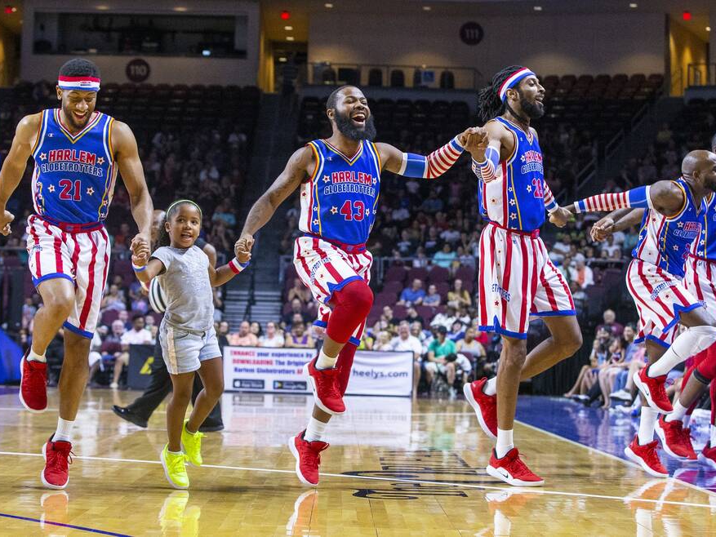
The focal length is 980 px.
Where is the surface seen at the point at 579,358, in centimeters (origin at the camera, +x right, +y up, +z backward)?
(358, -146, -1599)

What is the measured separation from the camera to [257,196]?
24.3 metres

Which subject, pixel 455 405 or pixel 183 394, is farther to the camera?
pixel 455 405

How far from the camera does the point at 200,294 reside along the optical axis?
563cm

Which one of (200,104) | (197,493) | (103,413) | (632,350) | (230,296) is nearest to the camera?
(197,493)

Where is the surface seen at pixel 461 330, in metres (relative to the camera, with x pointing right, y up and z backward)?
(1.76, -1.04, -16.67)

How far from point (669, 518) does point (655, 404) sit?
80.5 inches

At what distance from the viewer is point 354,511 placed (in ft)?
15.0

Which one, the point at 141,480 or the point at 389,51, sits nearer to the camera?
the point at 141,480

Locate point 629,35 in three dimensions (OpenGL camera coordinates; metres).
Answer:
(7.82, 6.71, -28.41)

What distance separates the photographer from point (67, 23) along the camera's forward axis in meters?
29.3

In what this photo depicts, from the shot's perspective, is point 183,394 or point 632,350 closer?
point 183,394

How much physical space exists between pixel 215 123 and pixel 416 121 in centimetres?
541

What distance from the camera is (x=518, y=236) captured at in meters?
5.83

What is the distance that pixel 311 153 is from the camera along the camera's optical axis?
5718mm

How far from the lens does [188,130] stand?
1019 inches

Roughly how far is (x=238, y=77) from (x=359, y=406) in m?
18.4

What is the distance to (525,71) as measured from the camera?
609 cm

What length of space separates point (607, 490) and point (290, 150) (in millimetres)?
20849

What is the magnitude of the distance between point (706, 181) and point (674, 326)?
3.27ft

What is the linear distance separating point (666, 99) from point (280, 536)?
83.4 feet

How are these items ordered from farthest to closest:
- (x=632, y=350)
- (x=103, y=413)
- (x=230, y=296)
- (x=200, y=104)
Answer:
(x=200, y=104)
(x=230, y=296)
(x=632, y=350)
(x=103, y=413)

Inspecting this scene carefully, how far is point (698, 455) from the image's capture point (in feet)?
24.4
